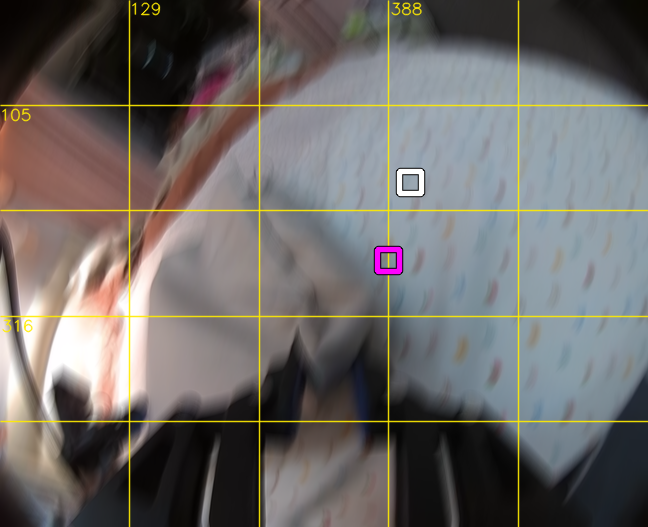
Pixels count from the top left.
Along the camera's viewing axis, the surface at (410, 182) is 18.4 cm out.
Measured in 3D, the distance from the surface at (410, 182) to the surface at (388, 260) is 7.2 cm.
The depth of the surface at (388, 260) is 16.7 cm.
